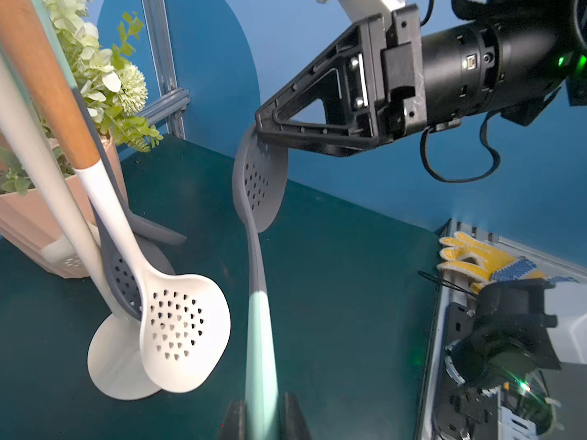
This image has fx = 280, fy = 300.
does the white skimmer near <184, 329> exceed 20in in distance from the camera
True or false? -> False
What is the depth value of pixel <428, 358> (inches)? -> 16.5in, roughly.
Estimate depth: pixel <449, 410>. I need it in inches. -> Estimated at 14.2in.
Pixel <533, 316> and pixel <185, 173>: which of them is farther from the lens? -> That would be pixel <185, 173>.
